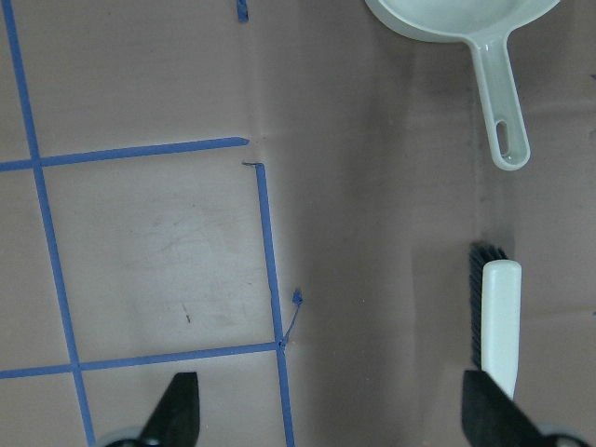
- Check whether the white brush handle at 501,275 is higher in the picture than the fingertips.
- Yes
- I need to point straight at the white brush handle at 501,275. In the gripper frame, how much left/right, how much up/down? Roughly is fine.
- Right: 7 in; down: 1 in
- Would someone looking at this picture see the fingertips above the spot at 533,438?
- Yes
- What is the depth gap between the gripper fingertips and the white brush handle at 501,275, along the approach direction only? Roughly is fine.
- 11 in
